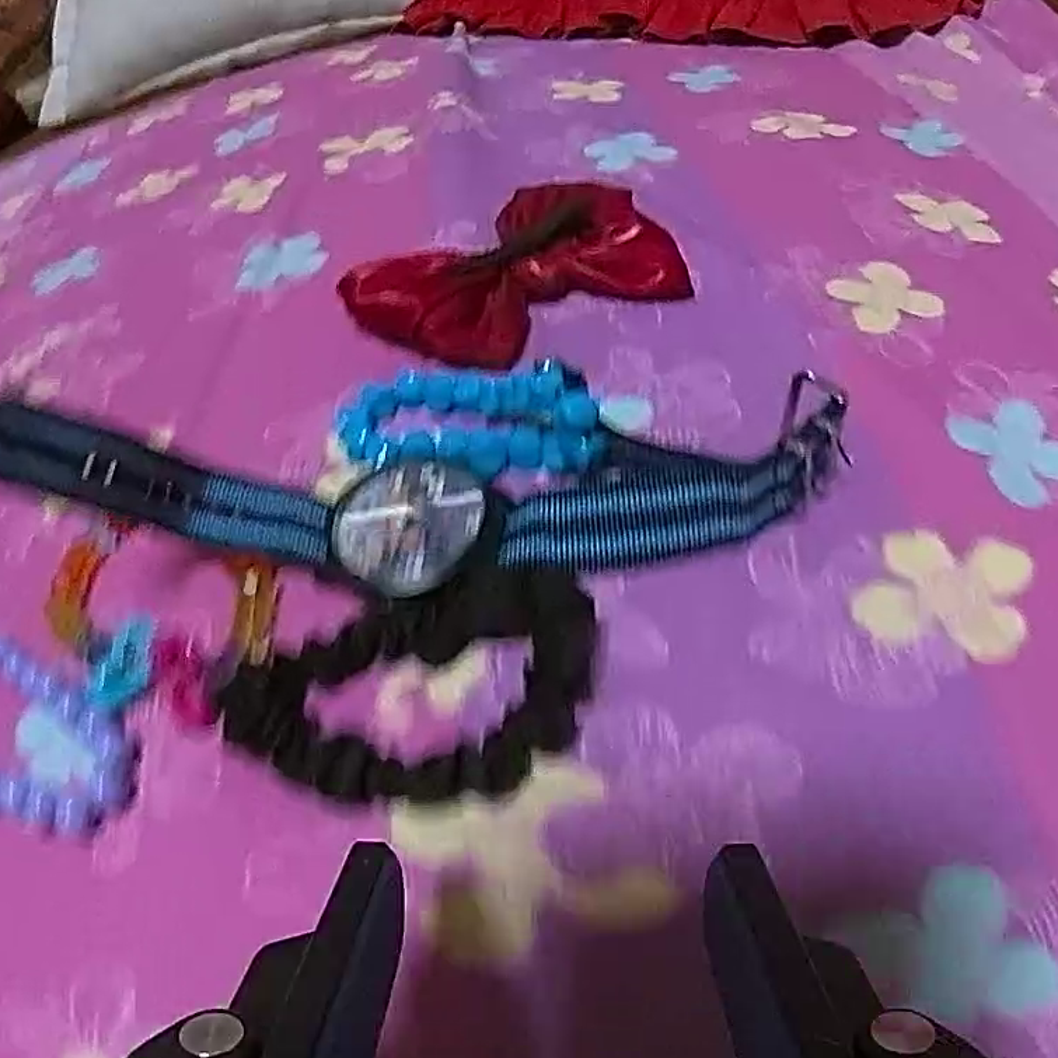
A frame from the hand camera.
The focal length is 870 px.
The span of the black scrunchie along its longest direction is 2.7 inches.
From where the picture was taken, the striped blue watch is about 7.4 inches away.
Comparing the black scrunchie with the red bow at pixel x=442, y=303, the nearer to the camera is the black scrunchie.
